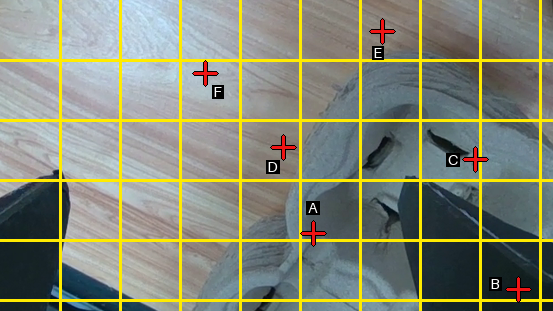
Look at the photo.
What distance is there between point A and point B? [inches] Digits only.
7.1
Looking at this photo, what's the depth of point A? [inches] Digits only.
10.6
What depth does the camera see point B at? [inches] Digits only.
3.6
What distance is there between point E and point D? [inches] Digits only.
3.6
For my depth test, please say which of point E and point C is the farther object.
point E
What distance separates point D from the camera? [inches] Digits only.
14.2
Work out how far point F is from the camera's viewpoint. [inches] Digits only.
13.9
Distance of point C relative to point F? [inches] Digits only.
6.5
